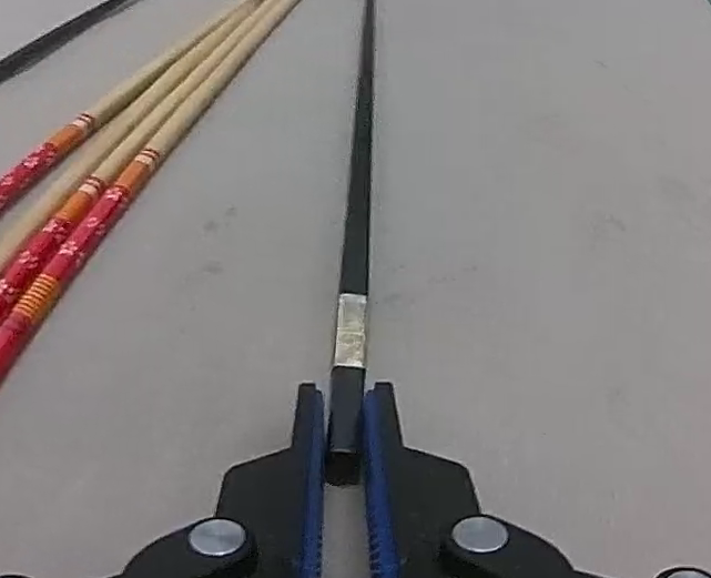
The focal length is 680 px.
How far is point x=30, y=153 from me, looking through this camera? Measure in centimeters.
Roughly 18.6 cm.
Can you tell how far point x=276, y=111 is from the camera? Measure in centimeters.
Roughly 21.3 cm.
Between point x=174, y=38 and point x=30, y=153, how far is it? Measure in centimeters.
Roughly 8.9 cm.
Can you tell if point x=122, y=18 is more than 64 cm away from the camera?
No.
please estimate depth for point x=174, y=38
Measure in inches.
Roughly 9.7 in.
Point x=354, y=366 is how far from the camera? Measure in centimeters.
Roughly 14.0 cm.
